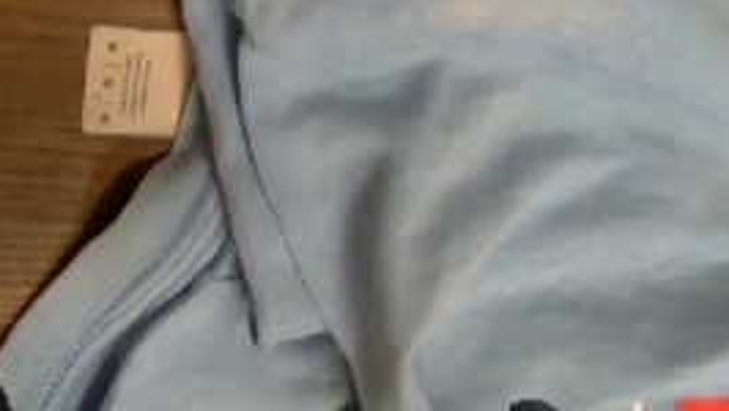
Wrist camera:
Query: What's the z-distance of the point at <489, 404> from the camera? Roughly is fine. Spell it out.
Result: two hundred forty-seven millimetres
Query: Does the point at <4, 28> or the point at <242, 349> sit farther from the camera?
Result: the point at <242, 349>
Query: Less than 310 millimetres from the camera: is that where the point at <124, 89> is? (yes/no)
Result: yes
